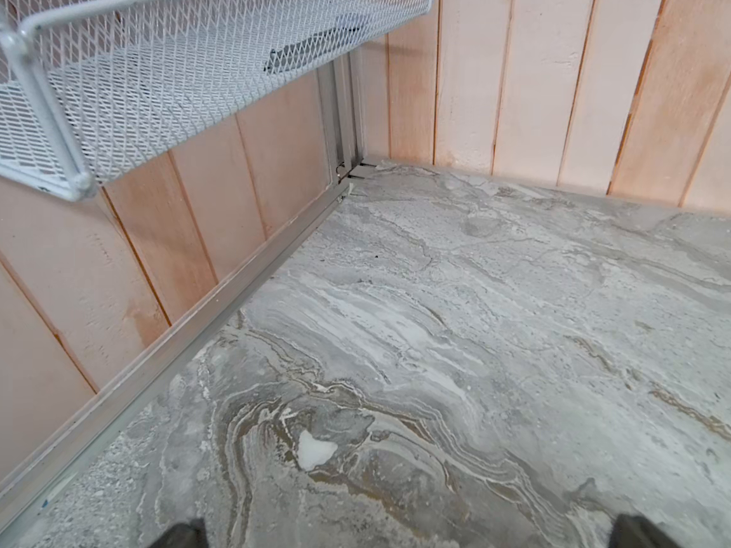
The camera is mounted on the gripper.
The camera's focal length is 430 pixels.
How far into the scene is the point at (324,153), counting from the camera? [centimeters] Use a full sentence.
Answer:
Along the camera's viewing axis, the point at (324,153) is 43.7 cm out.
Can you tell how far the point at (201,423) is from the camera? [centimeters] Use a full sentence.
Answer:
The point at (201,423) sits 23.9 cm from the camera.
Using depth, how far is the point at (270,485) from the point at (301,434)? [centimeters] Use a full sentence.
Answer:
The direct distance between the point at (270,485) and the point at (301,434) works out to 2.7 cm.
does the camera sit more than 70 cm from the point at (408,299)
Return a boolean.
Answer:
false
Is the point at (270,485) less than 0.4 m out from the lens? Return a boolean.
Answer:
true
